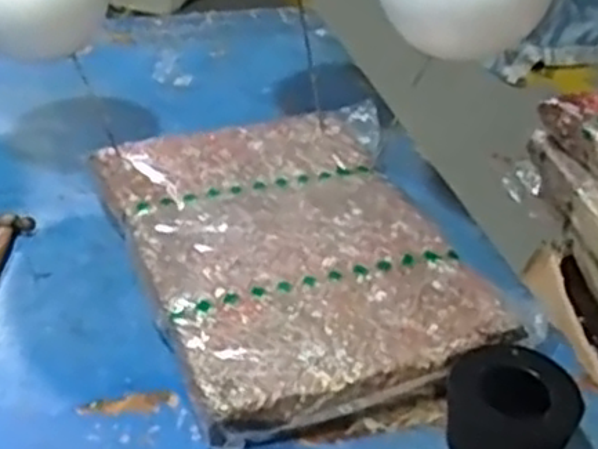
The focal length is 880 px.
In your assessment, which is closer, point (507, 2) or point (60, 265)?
point (507, 2)

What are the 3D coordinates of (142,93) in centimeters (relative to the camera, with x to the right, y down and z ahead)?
(-25.5, -21.5, 142.5)

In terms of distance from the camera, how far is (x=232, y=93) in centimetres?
148.2

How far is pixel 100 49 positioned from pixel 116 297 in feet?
2.283

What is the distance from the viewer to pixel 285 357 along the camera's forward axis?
870 mm

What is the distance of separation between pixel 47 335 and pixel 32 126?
482mm

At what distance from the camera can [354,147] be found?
4.050ft

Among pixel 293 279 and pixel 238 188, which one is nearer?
pixel 293 279

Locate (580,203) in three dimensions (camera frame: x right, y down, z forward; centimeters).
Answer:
(36.3, -2.7, 116.2)

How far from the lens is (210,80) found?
1.523 m

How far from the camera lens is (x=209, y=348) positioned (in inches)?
34.78

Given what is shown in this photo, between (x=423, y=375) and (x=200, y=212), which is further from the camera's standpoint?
(x=200, y=212)

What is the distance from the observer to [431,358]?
2.956ft

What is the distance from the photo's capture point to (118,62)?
1.538 metres

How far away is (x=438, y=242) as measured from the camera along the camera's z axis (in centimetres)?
105.6

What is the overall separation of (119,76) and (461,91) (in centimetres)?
147.9

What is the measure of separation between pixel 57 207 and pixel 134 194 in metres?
0.136

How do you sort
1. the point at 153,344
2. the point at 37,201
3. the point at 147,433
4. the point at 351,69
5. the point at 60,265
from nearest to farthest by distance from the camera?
1. the point at 147,433
2. the point at 153,344
3. the point at 60,265
4. the point at 37,201
5. the point at 351,69

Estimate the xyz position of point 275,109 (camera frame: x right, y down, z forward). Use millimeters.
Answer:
(-38, -186, 1428)

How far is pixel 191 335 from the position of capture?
2.955 ft

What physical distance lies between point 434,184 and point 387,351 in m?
0.445

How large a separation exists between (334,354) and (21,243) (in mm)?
447

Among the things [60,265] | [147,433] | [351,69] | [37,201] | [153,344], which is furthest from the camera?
[351,69]
